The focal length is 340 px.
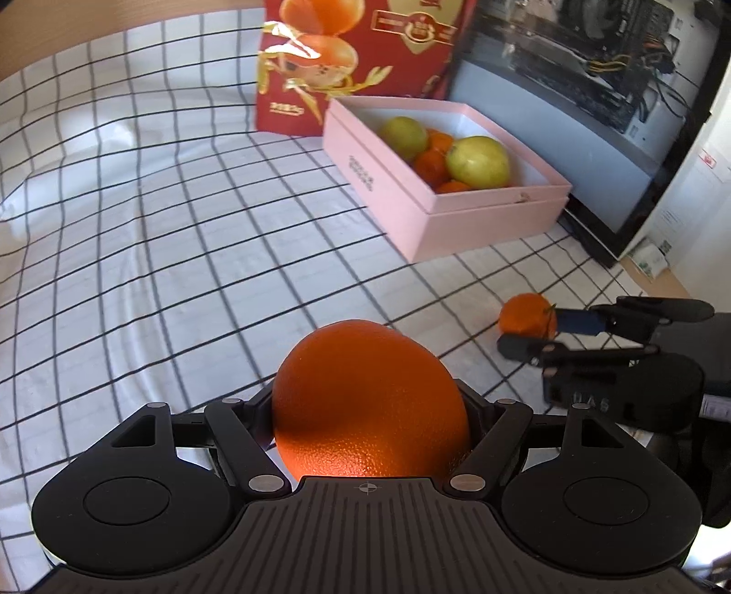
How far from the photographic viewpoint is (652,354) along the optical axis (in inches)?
5.01

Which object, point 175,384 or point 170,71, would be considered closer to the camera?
point 175,384

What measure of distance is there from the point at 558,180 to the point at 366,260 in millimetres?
236

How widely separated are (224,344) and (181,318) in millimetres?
39

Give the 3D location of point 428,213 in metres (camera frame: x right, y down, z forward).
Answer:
(0.045, -0.062, 0.237)

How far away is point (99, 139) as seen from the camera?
0.248 metres

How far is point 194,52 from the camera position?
292mm

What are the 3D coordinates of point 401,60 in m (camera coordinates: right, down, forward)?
(0.042, -0.284, 0.330)

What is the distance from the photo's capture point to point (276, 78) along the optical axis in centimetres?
32.5

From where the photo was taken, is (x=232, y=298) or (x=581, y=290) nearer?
(x=232, y=298)

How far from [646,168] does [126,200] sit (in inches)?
21.38

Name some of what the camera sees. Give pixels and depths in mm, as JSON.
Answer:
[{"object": "dark-framed screen", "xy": [594, 92], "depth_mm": 344}, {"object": "large orange", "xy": [370, 402], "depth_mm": 100}, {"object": "pink box", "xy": [457, 206], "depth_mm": 243}, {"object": "red gift bag", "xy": [347, 60], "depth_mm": 312}]

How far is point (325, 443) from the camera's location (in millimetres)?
98

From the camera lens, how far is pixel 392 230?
0.284 metres

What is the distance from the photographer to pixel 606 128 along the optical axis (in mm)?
338

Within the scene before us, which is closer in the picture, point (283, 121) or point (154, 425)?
point (154, 425)

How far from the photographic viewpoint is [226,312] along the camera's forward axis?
21.8 centimetres

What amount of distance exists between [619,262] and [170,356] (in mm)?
487
